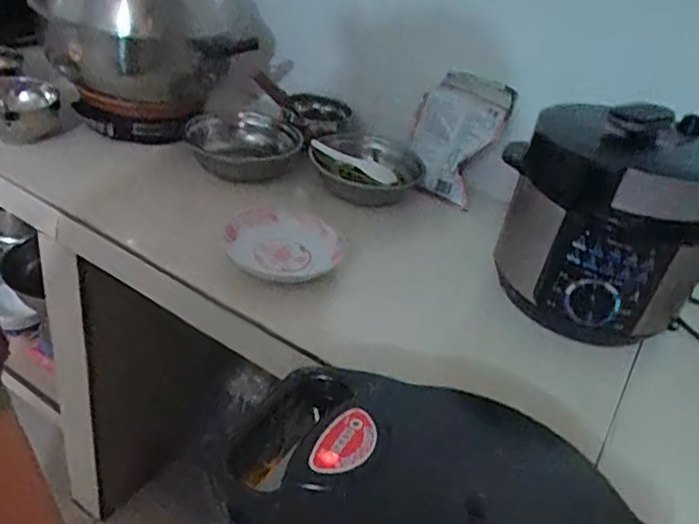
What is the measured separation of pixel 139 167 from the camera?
107.2 cm

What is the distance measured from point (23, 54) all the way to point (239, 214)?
0.565 m

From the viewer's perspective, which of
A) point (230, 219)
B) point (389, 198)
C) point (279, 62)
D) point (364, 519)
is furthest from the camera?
point (279, 62)

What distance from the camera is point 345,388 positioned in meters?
0.608

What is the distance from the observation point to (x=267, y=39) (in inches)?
50.02

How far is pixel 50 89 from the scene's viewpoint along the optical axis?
1072mm

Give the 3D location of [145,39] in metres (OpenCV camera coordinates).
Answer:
(-0.329, -0.359, 1.028)

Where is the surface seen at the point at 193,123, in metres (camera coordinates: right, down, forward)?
(-0.263, -0.234, 1.077)

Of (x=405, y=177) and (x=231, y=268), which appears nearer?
(x=231, y=268)

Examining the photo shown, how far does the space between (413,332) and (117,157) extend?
0.596 metres

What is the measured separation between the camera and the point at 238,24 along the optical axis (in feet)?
3.488

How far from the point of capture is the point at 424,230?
3.477 ft

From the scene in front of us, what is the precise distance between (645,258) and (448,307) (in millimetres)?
378

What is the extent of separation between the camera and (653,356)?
83.5 cm

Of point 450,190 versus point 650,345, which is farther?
point 450,190

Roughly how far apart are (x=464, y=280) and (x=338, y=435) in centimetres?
52.0

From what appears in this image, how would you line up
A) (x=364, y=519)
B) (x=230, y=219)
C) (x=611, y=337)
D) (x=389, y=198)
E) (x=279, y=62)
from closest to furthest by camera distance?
1. (x=364, y=519)
2. (x=611, y=337)
3. (x=230, y=219)
4. (x=389, y=198)
5. (x=279, y=62)

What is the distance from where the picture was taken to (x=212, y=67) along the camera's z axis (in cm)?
106.1

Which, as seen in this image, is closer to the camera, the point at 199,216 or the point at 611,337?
the point at 611,337

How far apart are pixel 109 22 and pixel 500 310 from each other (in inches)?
29.73

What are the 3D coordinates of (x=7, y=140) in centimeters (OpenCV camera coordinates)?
(-55.1, -19.6, 102.5)

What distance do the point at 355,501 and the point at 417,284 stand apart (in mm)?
643

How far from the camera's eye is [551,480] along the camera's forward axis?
20.88 inches
